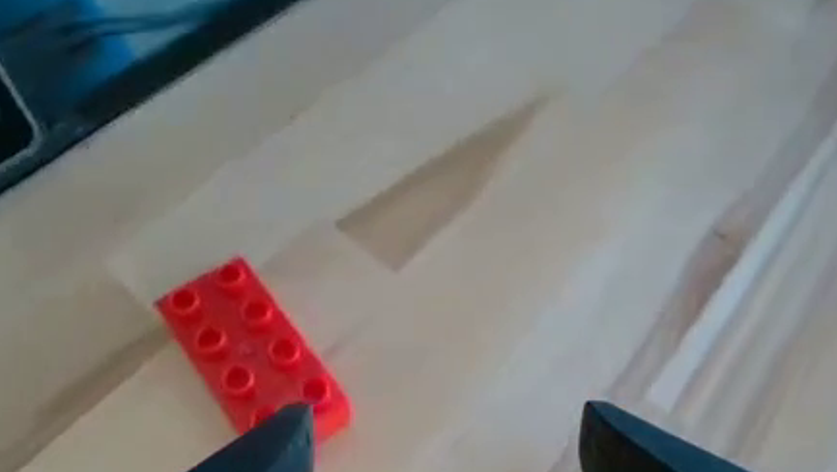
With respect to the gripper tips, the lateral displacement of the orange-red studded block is 2.3 inches left.
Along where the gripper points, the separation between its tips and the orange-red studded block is 3.1 inches.
